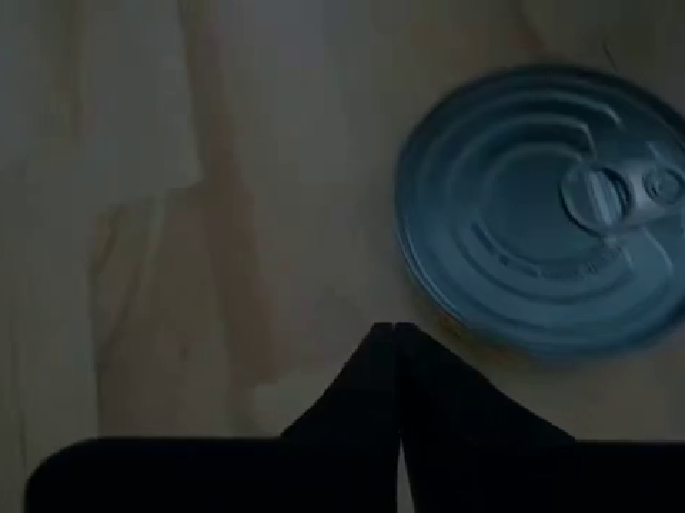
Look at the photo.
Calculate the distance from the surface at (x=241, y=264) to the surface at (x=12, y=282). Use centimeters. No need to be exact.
9
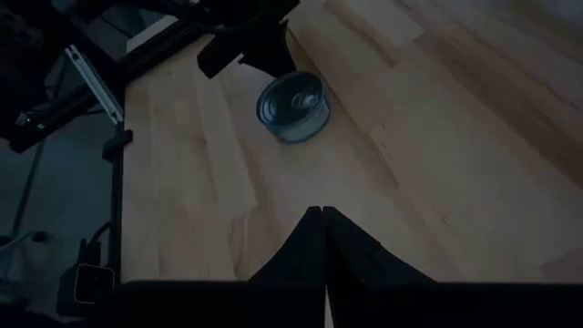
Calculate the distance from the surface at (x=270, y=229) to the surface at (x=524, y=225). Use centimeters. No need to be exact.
22
